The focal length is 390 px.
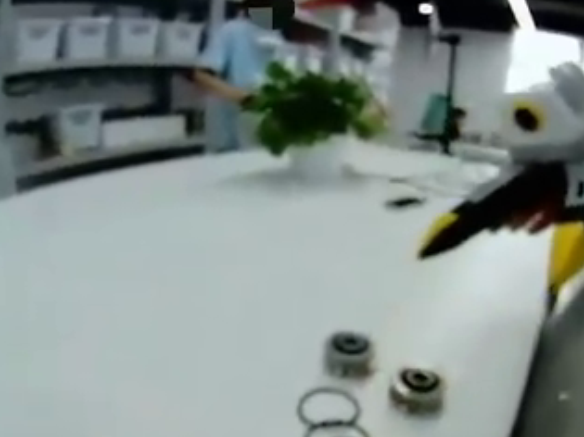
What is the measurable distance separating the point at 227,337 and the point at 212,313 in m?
0.044

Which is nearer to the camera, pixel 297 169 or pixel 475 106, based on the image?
pixel 297 169

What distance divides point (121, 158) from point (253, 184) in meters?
2.127

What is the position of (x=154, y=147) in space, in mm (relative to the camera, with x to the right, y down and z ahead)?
(-929, -503, 2551)

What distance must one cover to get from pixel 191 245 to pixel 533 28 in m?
5.460

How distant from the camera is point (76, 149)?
85.83 inches

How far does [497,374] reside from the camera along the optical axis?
28.1 centimetres

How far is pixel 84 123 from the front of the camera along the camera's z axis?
2.171m

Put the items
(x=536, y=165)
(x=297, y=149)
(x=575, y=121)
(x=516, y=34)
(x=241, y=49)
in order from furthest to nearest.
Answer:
1. (x=516, y=34)
2. (x=241, y=49)
3. (x=297, y=149)
4. (x=536, y=165)
5. (x=575, y=121)

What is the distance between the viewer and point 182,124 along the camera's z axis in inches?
110.72

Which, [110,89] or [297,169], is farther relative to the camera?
[110,89]

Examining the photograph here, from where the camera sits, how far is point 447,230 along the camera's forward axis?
0.314 m

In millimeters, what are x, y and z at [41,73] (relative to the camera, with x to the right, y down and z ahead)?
(-1435, -885, 1833)

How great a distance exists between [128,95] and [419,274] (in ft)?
9.306

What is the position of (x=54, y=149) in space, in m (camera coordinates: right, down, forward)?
(-1.501, -0.491, 2.164)

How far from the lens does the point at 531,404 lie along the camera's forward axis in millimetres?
269

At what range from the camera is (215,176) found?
104.1 centimetres

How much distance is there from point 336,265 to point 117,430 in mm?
338

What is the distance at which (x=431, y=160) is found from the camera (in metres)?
1.623

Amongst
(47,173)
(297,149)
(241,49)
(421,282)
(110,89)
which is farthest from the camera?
(110,89)

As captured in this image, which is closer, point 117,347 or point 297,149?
point 117,347

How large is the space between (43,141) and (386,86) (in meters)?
3.944

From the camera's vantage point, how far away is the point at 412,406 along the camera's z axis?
24.3cm
